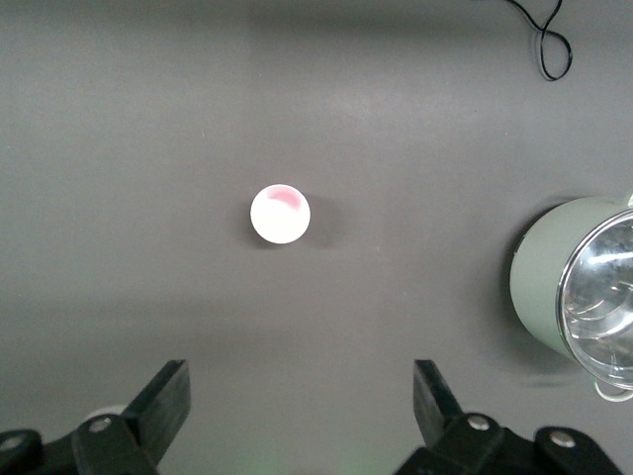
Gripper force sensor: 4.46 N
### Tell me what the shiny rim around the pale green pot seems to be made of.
The shiny rim seems to be made of metal.

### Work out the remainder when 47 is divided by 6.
A remainder of 5

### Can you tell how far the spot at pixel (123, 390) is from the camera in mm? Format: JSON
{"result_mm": 598}

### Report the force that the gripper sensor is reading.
The gripper force sensor reads 4.46 N.

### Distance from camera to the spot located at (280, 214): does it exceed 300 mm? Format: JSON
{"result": true}

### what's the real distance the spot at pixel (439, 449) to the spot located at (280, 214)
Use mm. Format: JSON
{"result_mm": 439}

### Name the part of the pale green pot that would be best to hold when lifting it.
Handle

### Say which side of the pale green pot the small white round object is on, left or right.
Left

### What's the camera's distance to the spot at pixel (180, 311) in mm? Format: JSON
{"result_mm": 587}

